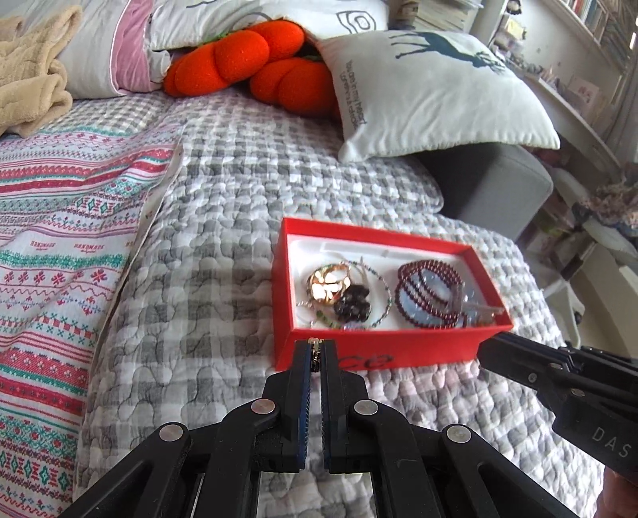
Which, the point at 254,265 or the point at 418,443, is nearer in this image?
the point at 418,443

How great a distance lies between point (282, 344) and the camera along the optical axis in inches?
6.52

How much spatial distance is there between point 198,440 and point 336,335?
0.331 feet

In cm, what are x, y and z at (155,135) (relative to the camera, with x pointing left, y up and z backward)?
(26.1, 21.1, -38.0)

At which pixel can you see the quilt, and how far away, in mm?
[191,287], 214 mm

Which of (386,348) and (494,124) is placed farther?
(494,124)

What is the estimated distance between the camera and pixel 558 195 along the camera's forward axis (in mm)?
1043

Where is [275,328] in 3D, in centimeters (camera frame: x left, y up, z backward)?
(3.1, -4.2, -20.1)

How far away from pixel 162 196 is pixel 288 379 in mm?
285

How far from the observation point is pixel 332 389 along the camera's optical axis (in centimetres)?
8.7

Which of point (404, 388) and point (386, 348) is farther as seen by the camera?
point (404, 388)

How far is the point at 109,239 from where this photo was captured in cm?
26.3

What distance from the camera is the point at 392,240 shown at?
23.6cm

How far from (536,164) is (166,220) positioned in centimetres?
57.8

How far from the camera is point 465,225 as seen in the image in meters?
0.403

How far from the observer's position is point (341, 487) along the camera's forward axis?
0.141 metres

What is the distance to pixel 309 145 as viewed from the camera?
1.545 feet

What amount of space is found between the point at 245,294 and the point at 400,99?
0.370 m
